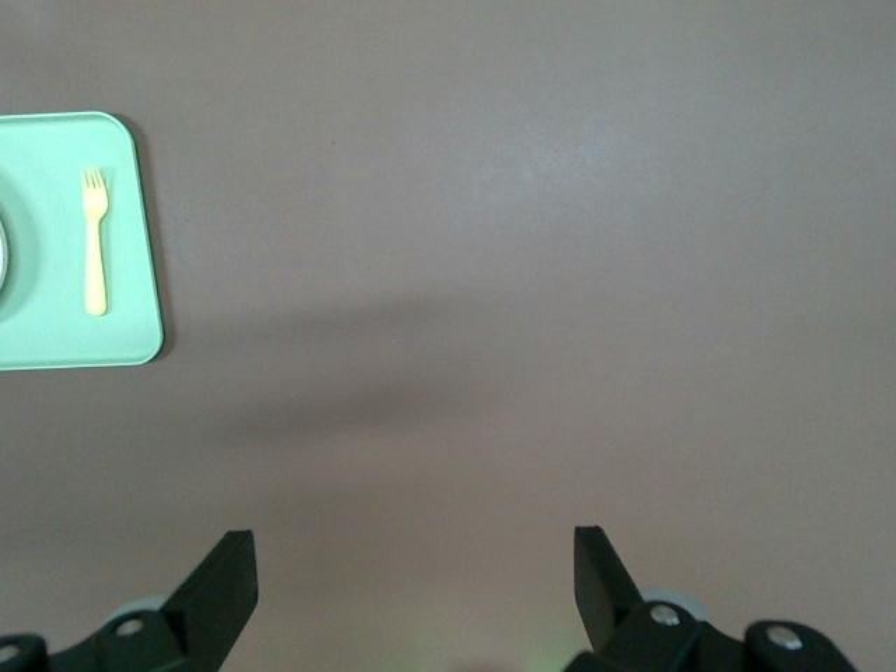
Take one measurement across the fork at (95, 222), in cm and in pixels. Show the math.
Physical size ≈ 15.7 cm
Endpoints: (94, 168), (98, 315)
Size in pixels = sqrt((98 - 94)^2 + (315 - 168)^2) = 147 px
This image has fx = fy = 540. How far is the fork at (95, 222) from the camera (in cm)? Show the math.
Depth = focal length * physical size / size in pixels = 540 * 15.7 / 147 = 57.7 cm
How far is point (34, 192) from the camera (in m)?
0.571
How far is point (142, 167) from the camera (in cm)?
56.6
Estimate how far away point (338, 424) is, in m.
0.618
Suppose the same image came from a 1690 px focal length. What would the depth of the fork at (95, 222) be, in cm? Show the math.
Depth = focal length * physical size / size in pixels = 1690 * 15.7 / 147 = 180.5 cm
